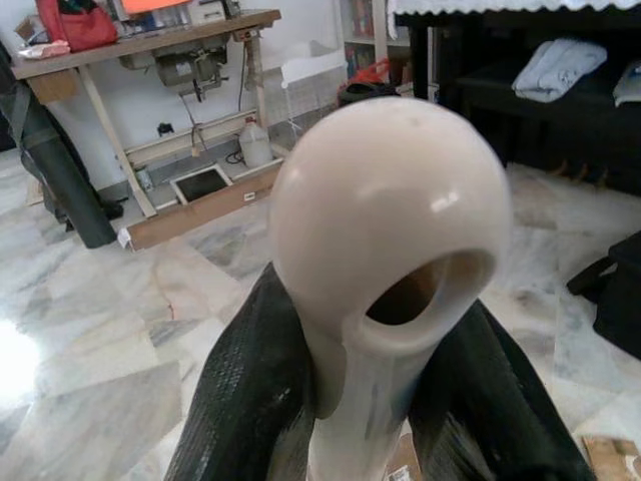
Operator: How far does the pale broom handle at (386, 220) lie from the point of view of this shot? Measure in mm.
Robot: 55 millimetres
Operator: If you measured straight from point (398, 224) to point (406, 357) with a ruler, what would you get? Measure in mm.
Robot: 20 millimetres
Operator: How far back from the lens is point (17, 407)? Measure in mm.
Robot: 1090 millimetres
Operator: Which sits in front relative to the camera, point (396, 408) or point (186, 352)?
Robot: point (396, 408)
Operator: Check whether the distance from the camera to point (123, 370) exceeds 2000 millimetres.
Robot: nope
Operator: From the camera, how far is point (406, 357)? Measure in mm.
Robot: 60 millimetres
